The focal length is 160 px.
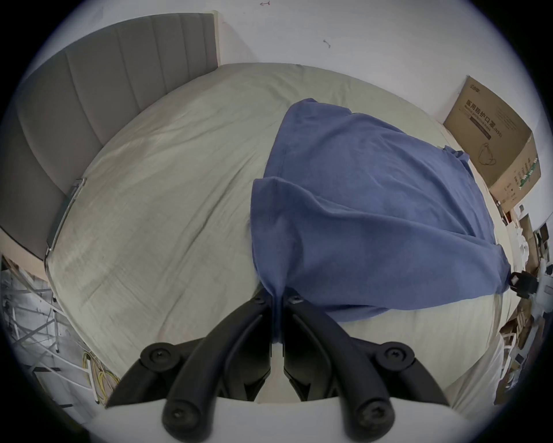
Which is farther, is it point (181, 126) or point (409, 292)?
point (181, 126)

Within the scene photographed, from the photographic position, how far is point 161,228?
13.9 cm

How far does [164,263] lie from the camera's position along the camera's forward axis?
123 millimetres

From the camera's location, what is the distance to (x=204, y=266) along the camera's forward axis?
0.126 meters

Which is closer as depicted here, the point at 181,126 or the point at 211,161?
the point at 211,161

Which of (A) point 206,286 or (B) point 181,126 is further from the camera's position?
(B) point 181,126

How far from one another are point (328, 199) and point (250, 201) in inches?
3.14

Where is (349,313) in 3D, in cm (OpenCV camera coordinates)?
(6.1, 7.6, 11.5)

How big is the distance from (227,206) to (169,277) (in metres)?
0.087

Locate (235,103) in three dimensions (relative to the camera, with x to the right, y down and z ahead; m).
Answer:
(-0.085, -0.246, 0.274)

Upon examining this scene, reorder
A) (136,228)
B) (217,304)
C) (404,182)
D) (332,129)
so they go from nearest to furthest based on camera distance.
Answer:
(217,304)
(136,228)
(404,182)
(332,129)

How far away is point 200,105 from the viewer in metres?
0.274

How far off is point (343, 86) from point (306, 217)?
574mm

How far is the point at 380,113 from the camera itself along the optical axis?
0.325 m

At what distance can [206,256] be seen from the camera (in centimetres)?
13.0

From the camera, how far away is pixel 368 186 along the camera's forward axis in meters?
0.176

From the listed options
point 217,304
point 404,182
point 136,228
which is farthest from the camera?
point 404,182

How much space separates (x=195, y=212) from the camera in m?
0.150

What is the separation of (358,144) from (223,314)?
0.276 m

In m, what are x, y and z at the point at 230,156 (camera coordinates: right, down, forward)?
(-0.058, -0.082, 0.190)

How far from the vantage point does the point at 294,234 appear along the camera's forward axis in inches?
5.72

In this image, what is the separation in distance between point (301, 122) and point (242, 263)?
0.235 meters

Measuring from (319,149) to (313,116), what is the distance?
0.095 m
